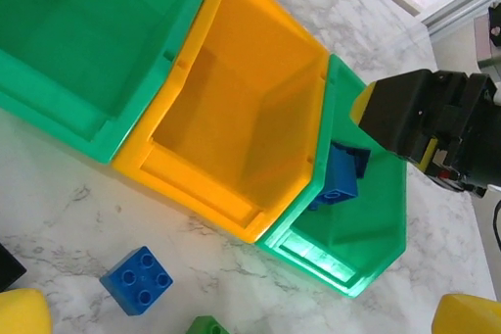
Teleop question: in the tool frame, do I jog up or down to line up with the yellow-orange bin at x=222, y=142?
down

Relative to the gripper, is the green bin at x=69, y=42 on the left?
yes

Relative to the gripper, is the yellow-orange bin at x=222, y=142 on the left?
yes

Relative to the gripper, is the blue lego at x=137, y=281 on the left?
yes

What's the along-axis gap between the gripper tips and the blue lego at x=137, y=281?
approximately 11.0 cm

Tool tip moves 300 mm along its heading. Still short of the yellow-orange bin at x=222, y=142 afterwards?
no

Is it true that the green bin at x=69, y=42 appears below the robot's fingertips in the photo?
no

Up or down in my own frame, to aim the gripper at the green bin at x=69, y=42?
up

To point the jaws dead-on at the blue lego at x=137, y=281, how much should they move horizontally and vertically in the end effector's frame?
left by 6.5 cm, down by 9.3 cm

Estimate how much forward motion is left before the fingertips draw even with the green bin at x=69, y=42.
approximately 22.2 cm

